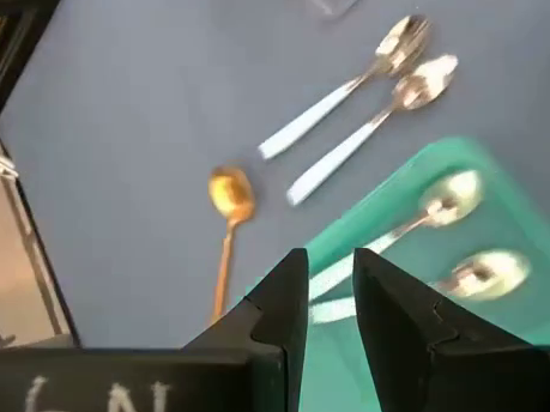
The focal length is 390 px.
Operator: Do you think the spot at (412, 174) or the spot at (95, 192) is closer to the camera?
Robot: The spot at (412, 174) is nearer the lens.
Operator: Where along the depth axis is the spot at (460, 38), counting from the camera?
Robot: 248 mm.
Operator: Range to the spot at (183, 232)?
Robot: I'd estimate 403 mm.
